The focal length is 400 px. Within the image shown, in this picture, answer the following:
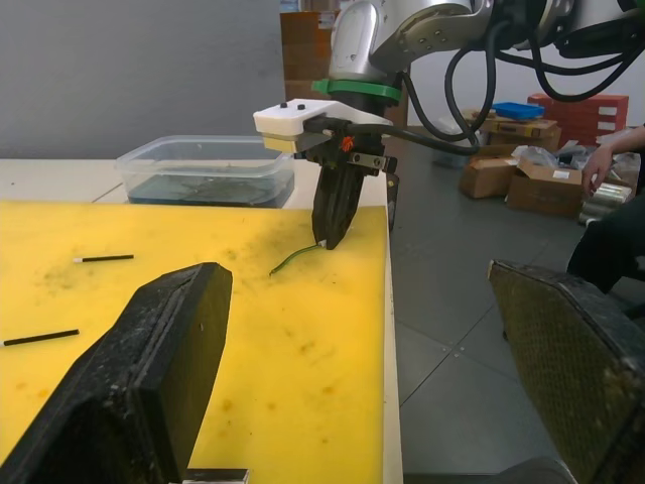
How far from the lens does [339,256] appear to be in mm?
340

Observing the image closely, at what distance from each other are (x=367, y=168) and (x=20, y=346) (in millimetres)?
270

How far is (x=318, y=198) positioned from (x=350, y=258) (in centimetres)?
5.8

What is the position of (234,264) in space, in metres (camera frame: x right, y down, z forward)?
(-0.075, 0.017, 0.333)

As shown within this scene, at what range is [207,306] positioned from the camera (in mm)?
79

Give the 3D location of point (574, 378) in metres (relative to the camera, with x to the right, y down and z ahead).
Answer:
(0.043, 0.023, 0.068)

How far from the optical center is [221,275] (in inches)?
3.61

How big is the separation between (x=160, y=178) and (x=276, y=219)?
154 mm

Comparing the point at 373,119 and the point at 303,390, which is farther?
the point at 373,119

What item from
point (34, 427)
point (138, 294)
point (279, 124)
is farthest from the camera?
point (279, 124)

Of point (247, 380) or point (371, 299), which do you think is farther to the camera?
point (371, 299)

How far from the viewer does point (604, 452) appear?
62 millimetres

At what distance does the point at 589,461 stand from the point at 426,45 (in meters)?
0.312

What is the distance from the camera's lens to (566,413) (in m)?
0.070

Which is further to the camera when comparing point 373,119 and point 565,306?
point 373,119

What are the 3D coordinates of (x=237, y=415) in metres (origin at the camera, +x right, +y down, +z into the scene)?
(-0.045, 0.088, 0.206)

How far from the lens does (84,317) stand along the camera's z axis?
0.279 metres

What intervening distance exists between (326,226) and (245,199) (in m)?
0.145

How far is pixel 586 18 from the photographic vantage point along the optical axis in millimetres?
286

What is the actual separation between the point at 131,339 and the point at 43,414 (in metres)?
0.015

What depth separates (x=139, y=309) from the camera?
7.1cm

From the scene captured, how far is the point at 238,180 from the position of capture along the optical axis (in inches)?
17.16

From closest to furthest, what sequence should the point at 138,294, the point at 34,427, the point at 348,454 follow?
the point at 34,427, the point at 138,294, the point at 348,454
